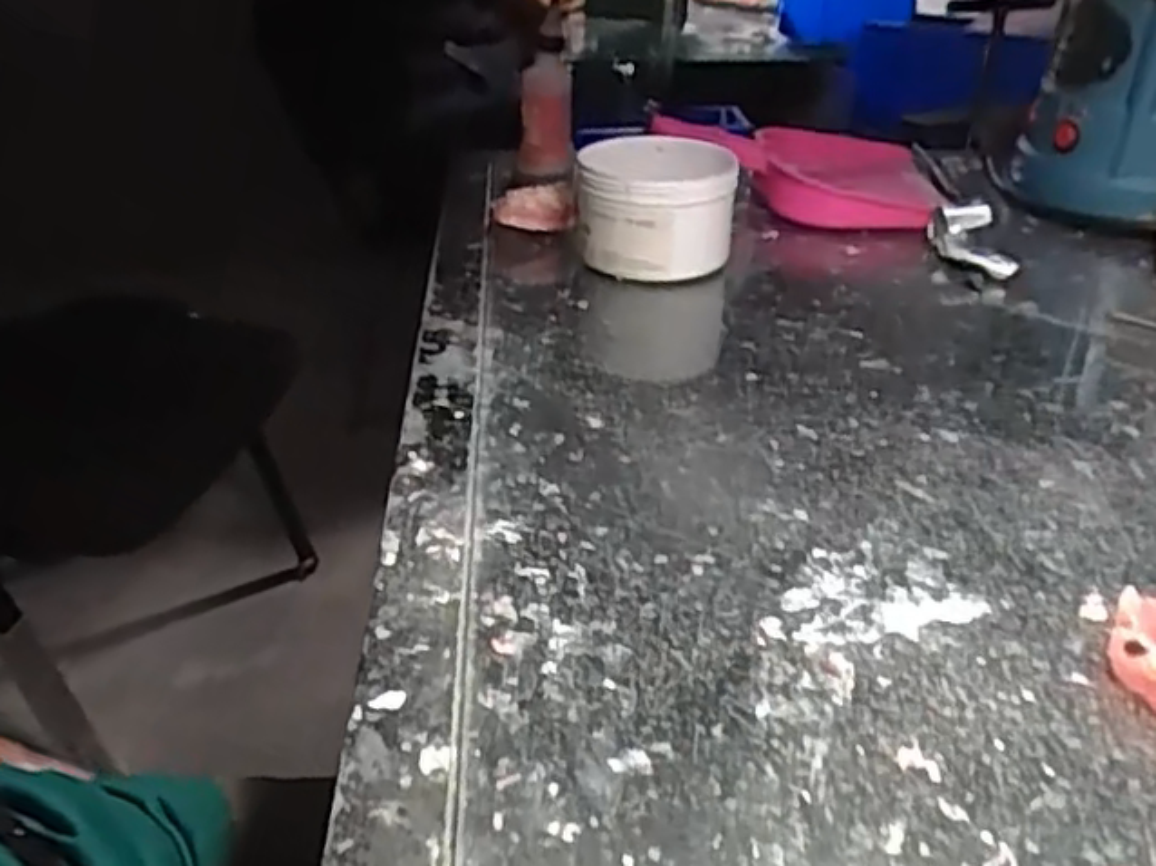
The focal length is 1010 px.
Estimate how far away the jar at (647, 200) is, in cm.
59.9
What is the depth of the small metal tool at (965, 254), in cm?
60.4
